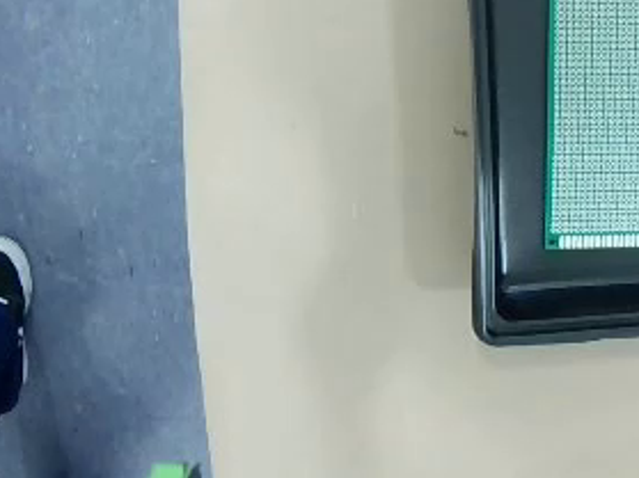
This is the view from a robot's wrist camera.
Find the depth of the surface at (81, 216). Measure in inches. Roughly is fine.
52 in
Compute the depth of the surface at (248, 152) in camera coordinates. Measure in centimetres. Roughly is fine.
33 cm
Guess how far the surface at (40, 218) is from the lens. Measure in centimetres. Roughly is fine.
132 cm
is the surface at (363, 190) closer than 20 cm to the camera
No
